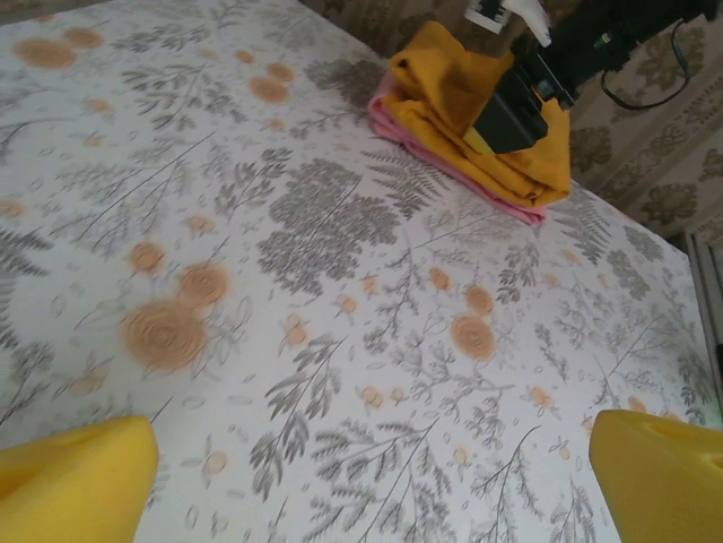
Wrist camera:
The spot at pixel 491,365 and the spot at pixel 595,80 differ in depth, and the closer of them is the spot at pixel 491,365.
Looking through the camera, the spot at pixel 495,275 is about 16 in away.
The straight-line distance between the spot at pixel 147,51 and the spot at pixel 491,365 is 16 in.
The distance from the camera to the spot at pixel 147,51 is 16 in.
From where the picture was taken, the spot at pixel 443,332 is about 13 in away.
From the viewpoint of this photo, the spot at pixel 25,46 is 13 in away.
